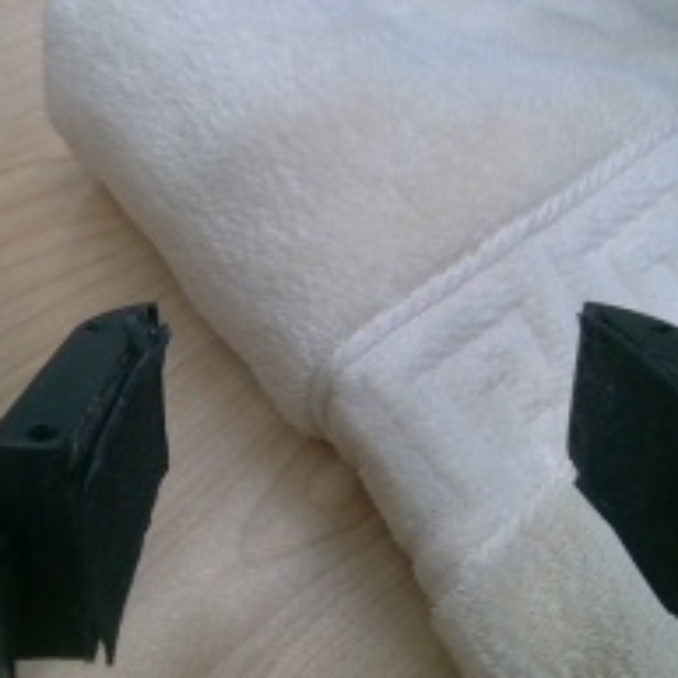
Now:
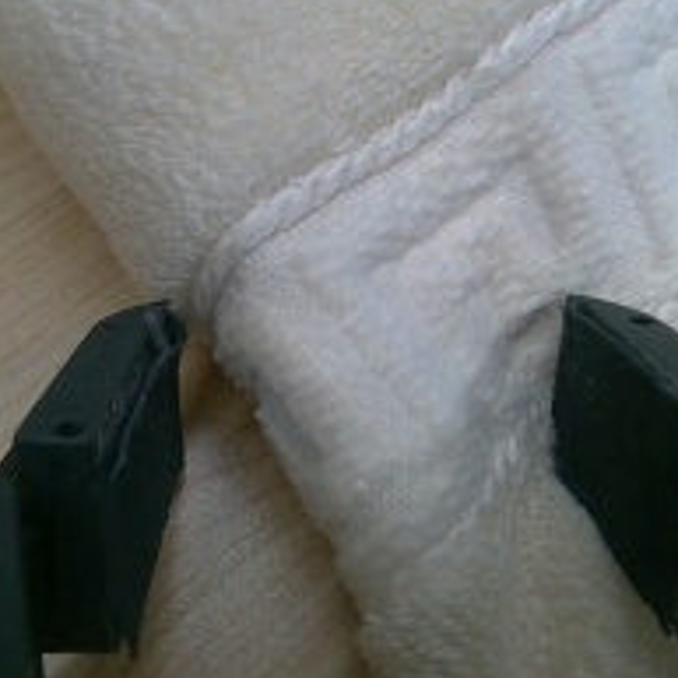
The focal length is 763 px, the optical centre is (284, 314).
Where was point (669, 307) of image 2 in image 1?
hidden
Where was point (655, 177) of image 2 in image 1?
hidden
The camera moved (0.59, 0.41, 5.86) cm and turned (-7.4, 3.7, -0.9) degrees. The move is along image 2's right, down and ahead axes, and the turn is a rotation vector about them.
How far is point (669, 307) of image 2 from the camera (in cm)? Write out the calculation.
In image 1: hidden, so can't triangulate
Depth by eye ≈ 10.7 cm
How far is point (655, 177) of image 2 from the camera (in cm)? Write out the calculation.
In image 1: hidden, so can't triangulate
Depth by eye ≈ 11.5 cm
